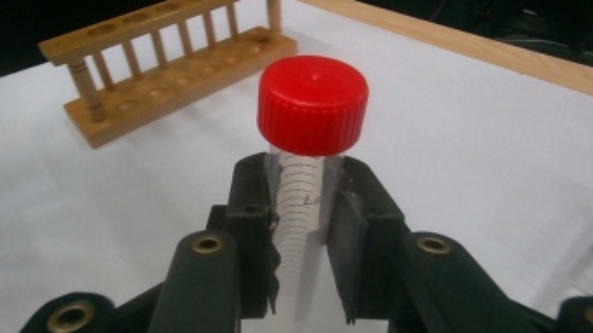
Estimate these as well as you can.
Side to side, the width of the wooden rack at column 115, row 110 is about 89mm.
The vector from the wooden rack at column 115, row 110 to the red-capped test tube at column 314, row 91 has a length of 316mm.
